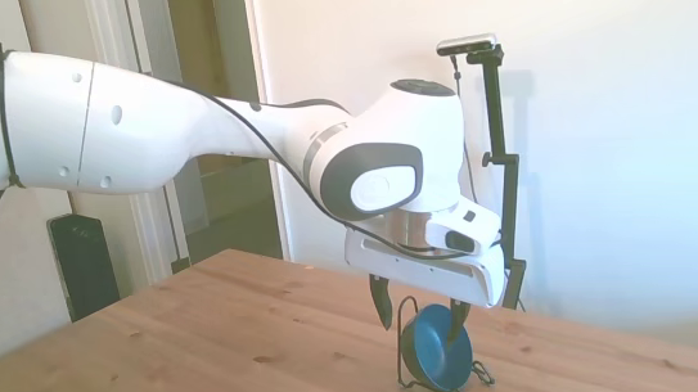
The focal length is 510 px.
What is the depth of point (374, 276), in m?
0.666
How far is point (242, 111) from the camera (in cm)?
54.3
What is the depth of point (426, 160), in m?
0.515
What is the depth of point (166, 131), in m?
0.410
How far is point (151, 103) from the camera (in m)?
0.402
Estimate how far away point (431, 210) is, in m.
0.547
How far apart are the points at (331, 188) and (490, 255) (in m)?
0.201
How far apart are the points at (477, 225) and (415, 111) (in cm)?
15.0
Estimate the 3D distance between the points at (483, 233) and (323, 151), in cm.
19.8
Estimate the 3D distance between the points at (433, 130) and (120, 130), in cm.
29.4
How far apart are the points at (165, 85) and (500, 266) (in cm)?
40.0
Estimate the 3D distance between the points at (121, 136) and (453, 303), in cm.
43.0
